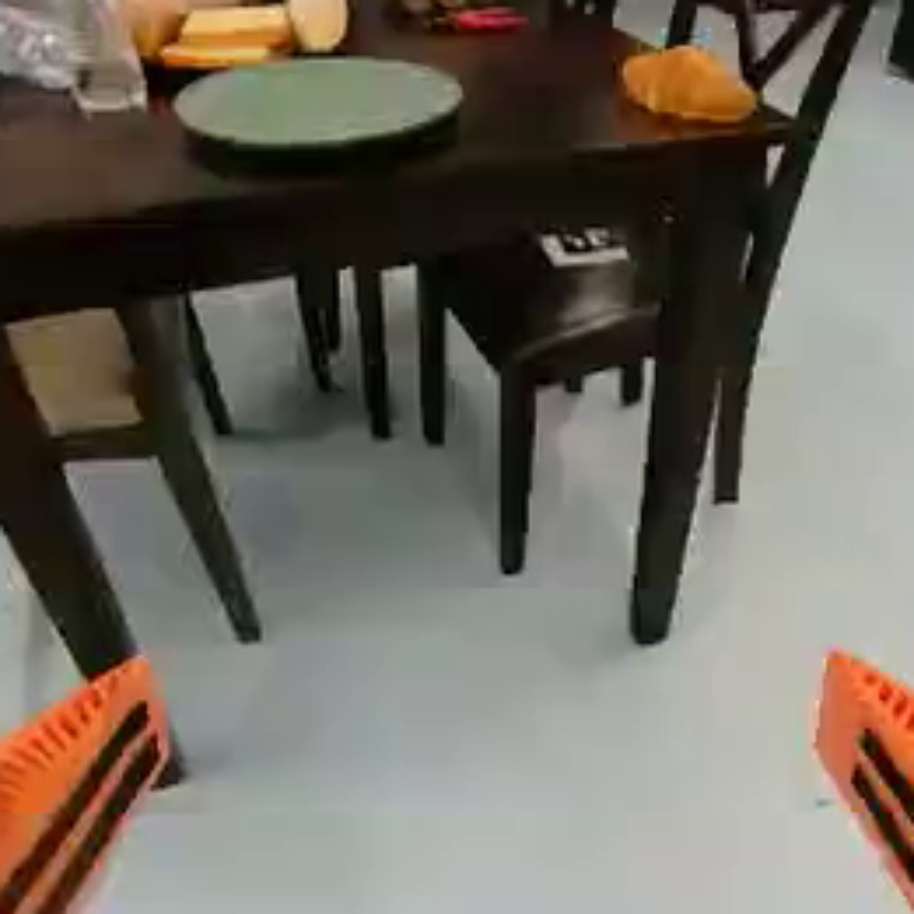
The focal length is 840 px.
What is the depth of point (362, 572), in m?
1.283
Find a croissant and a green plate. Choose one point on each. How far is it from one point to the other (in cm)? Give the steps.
Croissant: pixel (681, 82), depth ≈ 73.2 cm
Green plate: pixel (323, 99), depth ≈ 75.2 cm
Gap in the image plane ≈ 31.7 cm
Depth gap = 75.2 - 73.2 = 2.0 cm
Straight-line distance = √(gap in the image plane² + depth gap²) = √(31.7² + 2.0²) = 31.8 cm
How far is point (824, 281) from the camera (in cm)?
204.8
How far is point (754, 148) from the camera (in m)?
0.734
